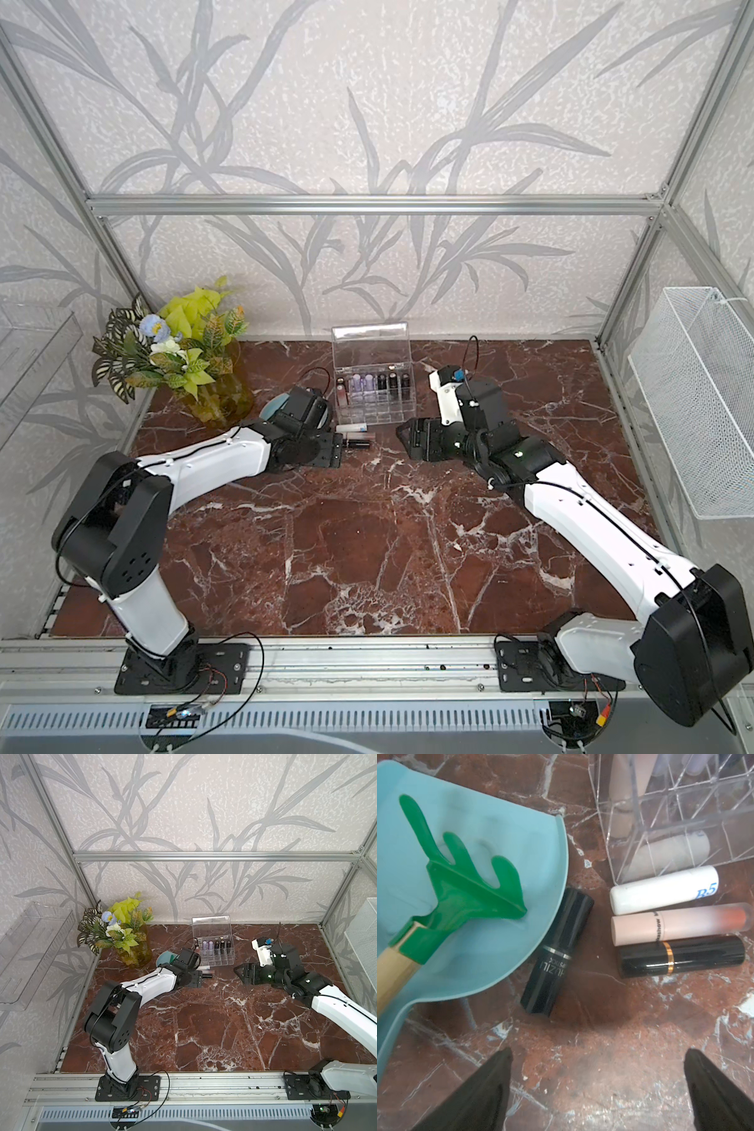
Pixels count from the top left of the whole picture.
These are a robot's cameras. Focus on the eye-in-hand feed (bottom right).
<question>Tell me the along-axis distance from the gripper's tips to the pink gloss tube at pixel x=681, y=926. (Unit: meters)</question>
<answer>Moving straight along its axis, the tool tip reaches the level of the pink gloss tube at pixel x=681, y=926 after 0.061m.</answer>
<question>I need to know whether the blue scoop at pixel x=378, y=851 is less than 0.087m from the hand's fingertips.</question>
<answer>No.</answer>
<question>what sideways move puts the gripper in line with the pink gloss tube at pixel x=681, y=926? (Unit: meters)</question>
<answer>For the fingers to line up with the pink gloss tube at pixel x=681, y=926, the hand should shift 0.053m right.</answer>
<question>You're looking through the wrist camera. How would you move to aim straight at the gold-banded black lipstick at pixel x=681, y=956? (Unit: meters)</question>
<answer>To aim the arm at the gold-banded black lipstick at pixel x=681, y=956, jog it 0.052m right and 0.021m up.</answer>
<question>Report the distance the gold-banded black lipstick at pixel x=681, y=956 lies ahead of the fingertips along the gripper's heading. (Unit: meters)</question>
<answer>The gold-banded black lipstick at pixel x=681, y=956 lies ahead of the gripper tips, along the gripper axis, by 0.051m.</answer>
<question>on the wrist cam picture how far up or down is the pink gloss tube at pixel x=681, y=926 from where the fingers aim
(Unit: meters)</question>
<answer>To line the gripper up with the pink gloss tube at pixel x=681, y=926 in its own frame, it must move 0.035m up.</answer>
